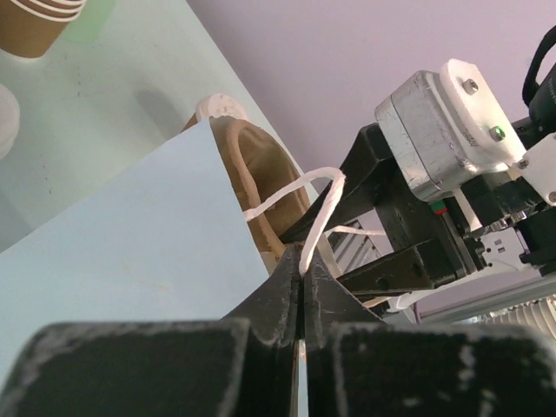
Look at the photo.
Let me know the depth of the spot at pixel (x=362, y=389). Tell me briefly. In camera coordinates, the spot at pixel (x=362, y=389) has a depth of 1.2 in.
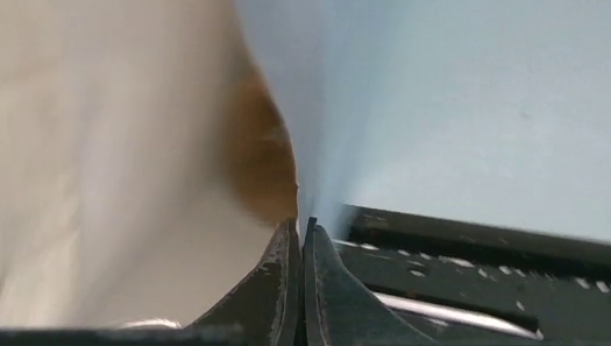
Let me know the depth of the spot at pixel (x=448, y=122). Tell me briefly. In camera coordinates, the spot at pixel (x=448, y=122) has a depth of 14.5 in.
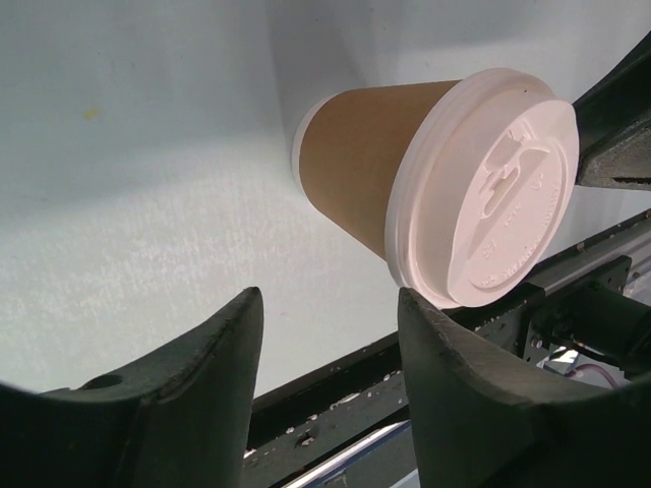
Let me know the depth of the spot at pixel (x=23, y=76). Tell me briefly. In camera coordinates, the spot at pixel (x=23, y=76) has a depth of 5.9 in.
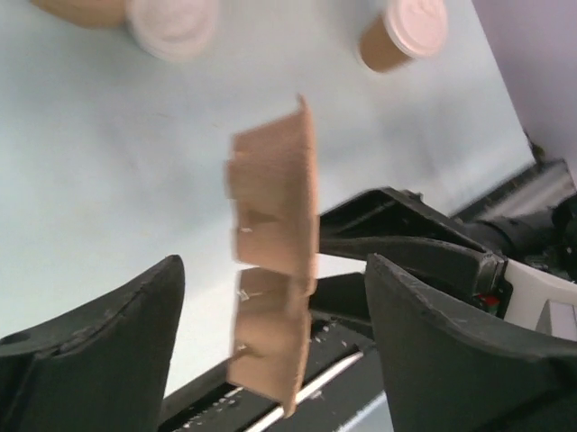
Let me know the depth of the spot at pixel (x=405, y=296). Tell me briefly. In camera coordinates, the spot at pixel (x=405, y=296) has a depth of 4.1 in.
